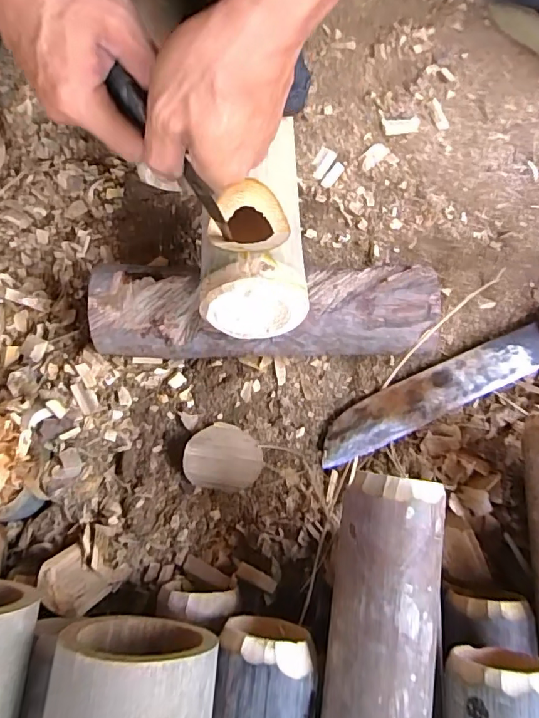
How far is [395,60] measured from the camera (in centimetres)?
50.8

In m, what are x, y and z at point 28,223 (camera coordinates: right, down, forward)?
(-0.227, -0.128, 0.474)

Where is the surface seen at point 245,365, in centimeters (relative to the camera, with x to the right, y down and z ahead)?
(-2.0, 0.6, 42.4)

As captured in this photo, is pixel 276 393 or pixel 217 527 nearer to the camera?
pixel 217 527

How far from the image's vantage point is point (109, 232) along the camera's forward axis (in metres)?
0.470

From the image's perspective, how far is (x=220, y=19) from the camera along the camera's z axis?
22.8 cm

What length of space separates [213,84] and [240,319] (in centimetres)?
15.4

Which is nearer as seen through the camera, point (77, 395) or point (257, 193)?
point (257, 193)

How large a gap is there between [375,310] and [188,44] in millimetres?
217

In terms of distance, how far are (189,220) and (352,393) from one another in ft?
0.722

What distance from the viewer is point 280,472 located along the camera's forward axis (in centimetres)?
39.9

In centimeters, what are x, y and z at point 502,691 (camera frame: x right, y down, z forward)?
(11.9, 16.9, 25.6)

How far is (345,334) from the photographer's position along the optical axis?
1.279ft

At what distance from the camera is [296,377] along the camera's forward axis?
0.423 meters

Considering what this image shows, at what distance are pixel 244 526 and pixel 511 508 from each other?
0.196 meters

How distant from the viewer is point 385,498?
0.904ft

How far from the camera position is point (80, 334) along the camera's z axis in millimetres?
426

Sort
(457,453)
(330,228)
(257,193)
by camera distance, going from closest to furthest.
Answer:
(257,193), (457,453), (330,228)

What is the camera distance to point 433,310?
0.382 m

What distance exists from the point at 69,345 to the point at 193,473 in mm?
153

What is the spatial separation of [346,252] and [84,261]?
23.7cm

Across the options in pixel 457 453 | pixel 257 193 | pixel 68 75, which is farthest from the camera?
pixel 457 453

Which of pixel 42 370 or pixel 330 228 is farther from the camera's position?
pixel 330 228
